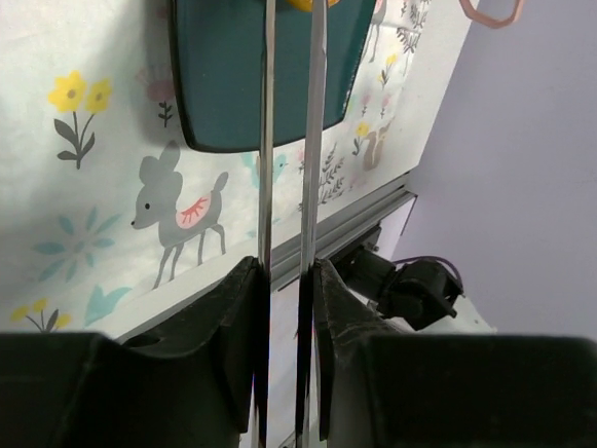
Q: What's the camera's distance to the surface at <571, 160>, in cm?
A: 65.0
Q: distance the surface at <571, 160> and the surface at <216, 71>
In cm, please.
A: 67.6
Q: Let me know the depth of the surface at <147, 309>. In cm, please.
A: 25.1
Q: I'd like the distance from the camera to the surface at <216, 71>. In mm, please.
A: 180
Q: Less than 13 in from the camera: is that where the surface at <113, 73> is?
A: yes
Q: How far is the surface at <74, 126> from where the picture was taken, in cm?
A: 16.0
